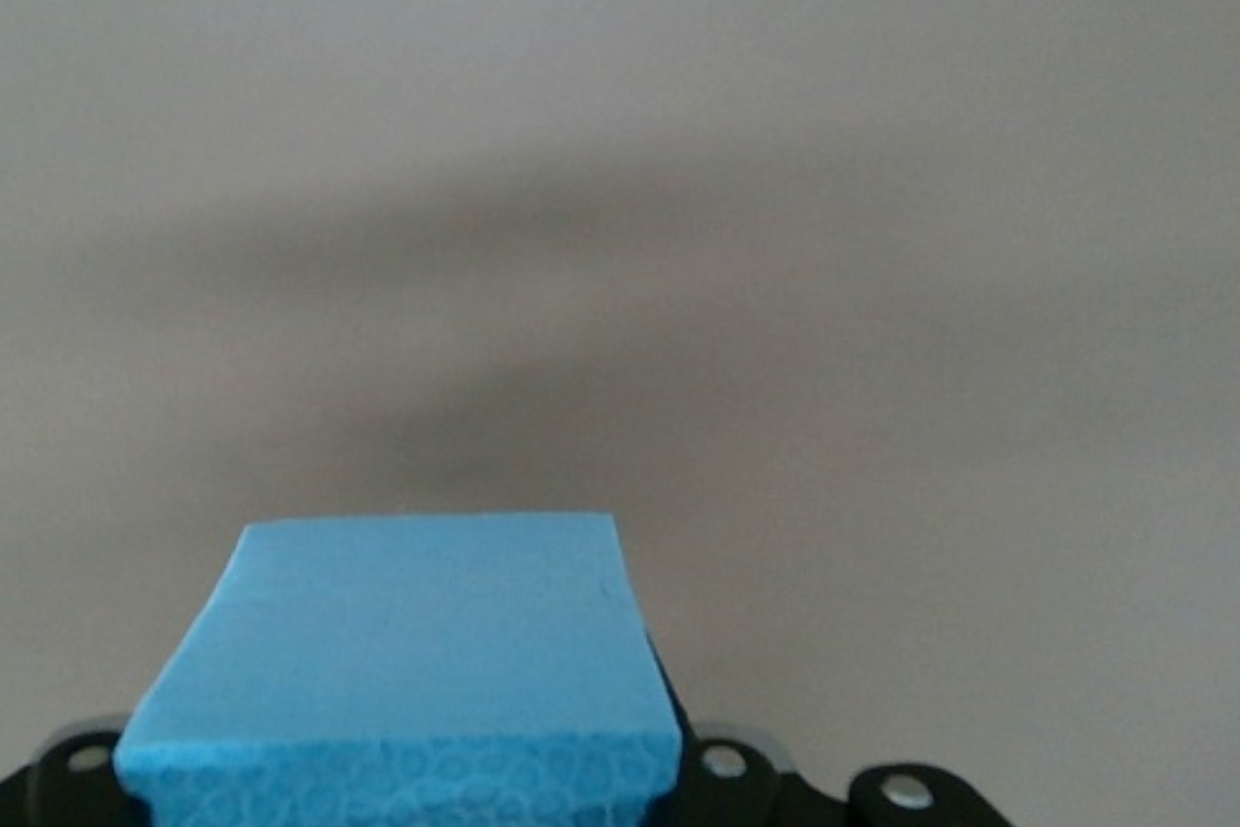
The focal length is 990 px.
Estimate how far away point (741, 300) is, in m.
0.304
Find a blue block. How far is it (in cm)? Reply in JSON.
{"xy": [401, 698], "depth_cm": 11.6}
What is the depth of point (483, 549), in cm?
16.3
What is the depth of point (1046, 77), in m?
0.284
